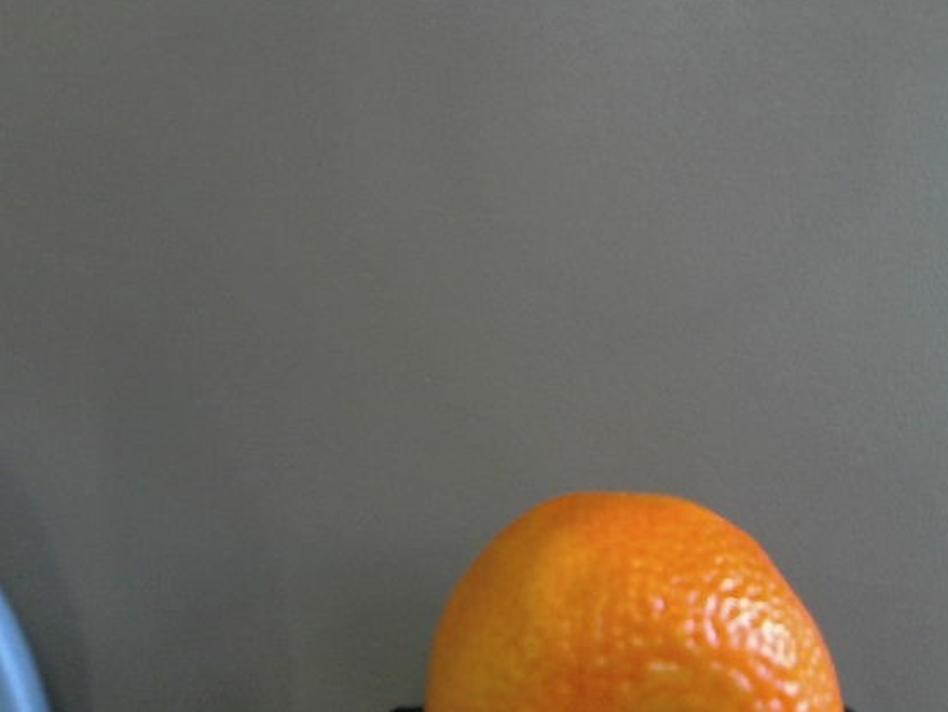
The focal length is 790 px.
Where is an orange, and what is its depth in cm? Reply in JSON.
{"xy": [614, 603], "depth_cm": 12.0}
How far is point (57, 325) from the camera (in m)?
0.197
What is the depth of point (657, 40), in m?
0.207
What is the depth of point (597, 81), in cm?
20.5
